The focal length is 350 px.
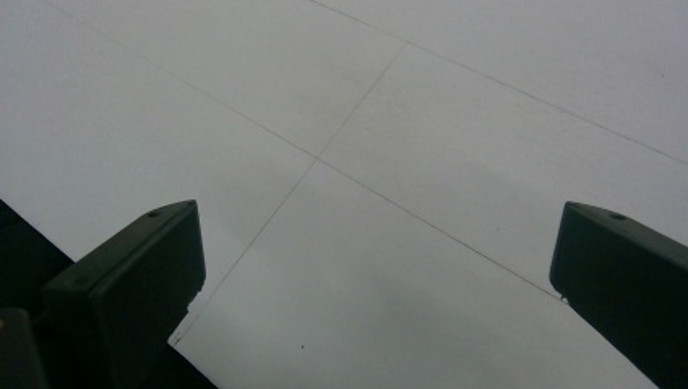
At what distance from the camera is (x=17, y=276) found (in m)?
0.17

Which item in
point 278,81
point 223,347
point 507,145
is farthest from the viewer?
point 278,81

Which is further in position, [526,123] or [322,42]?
[322,42]

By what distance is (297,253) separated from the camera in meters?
0.17

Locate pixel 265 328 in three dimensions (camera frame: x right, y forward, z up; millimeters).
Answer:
(-35, 158, -60)

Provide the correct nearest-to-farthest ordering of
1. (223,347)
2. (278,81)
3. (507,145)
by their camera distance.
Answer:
(223,347) → (507,145) → (278,81)

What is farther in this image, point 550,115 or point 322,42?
point 322,42

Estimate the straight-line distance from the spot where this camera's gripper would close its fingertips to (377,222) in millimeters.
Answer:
60

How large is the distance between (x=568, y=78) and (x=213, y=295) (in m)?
0.22

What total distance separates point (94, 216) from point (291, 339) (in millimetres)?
123

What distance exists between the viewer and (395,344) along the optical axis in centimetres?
15.1

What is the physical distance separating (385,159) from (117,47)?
0.19 meters

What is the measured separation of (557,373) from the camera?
143 millimetres

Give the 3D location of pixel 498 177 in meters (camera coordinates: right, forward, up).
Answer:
(0.078, 0.176, 0.008)

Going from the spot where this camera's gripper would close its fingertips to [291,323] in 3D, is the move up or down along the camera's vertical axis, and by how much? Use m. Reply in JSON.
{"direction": "down", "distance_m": 0.051}

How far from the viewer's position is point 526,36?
207mm

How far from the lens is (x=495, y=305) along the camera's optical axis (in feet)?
0.51

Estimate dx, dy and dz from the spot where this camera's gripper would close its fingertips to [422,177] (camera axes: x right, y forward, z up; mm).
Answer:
(31, 66, 15)

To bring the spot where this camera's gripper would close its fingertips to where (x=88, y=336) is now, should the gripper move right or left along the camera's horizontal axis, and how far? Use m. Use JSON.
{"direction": "left", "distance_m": 0.049}

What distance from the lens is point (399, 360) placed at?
0.15 meters

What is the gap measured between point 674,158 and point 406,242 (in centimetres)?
13.9

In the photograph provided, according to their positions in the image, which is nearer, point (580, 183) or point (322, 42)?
point (580, 183)

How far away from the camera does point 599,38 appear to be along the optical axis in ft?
0.67

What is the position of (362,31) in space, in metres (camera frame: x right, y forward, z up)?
(0.012, 0.218, 0.101)

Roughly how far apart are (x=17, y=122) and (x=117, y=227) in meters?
0.10

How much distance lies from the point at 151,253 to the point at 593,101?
0.22 m

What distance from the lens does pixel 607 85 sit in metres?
0.19
